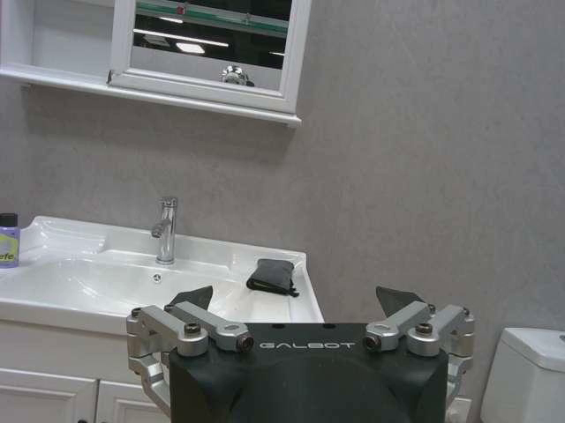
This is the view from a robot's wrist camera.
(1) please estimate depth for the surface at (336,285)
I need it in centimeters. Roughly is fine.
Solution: Approximately 107 centimetres.
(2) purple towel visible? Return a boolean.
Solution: false
